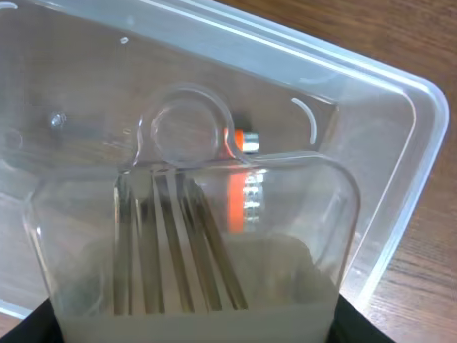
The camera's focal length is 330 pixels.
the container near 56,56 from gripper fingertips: 0.218 m
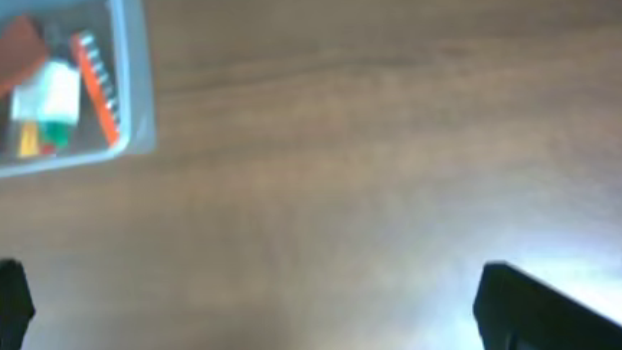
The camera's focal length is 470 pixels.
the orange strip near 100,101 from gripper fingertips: 0.369 m
